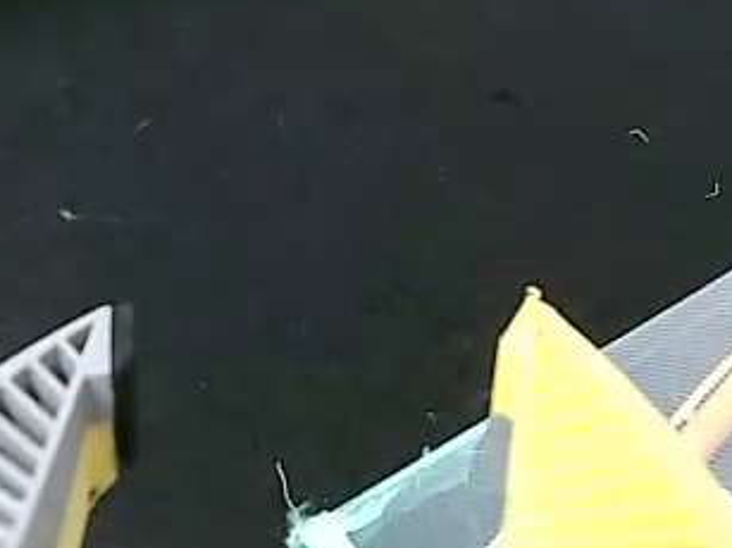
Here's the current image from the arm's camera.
[request] Tell me how far into the scene pixel x=175, y=48 sits, measured from the camera.
1. 281 millimeters
2. 605 millimeters
3. 412 millimeters
4. 887 millimeters
[reply] 3
[request] Between pixel x=609, y=482 and pixel x=644, y=72, which is further from where the shot was taken?
1. pixel x=644, y=72
2. pixel x=609, y=482
[reply] 1
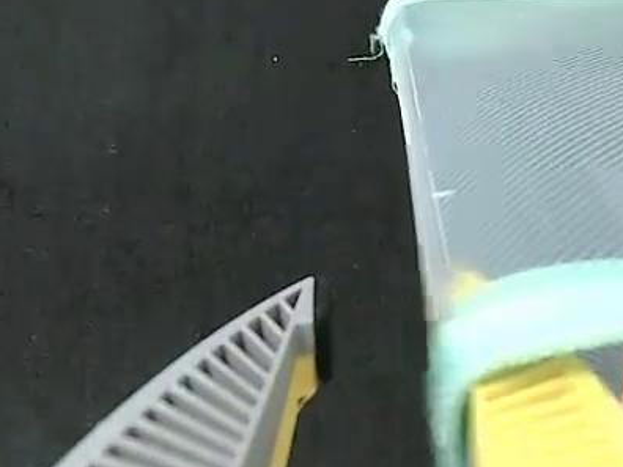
[request] Tell me how far into the scene pixel x=260, y=186 sits, measured from the camera.
1. 478 millimeters
2. 277 millimeters
[reply] 2
